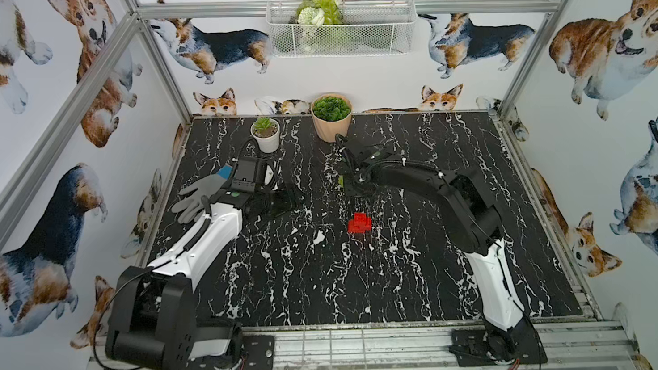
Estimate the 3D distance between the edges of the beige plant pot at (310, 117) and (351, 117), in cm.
13.1
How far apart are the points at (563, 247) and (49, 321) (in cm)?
124.6
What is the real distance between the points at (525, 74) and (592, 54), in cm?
25.2
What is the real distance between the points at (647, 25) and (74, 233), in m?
1.305
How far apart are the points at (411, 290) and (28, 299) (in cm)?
78.9
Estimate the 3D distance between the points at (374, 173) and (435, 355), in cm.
43.4
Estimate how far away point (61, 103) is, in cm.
68.8
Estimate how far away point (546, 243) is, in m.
0.922
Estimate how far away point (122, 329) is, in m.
0.424
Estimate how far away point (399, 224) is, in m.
0.962
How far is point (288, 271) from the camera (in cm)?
87.4
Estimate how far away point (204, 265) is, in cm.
50.5
